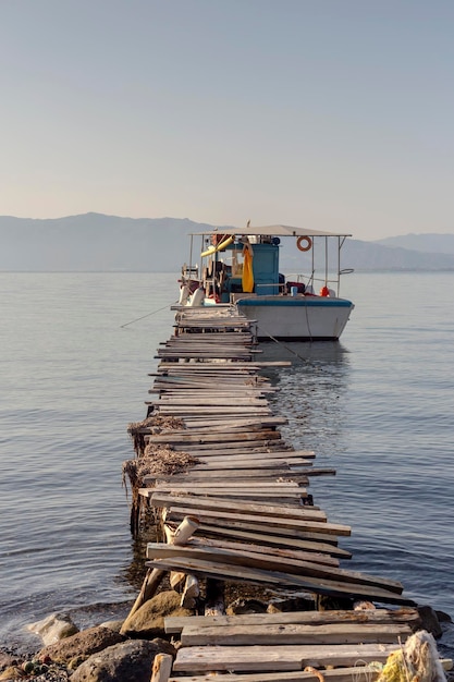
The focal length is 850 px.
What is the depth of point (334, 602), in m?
7.934
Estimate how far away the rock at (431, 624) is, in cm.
917.6
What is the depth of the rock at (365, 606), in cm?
767.2
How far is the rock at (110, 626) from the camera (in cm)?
916.4
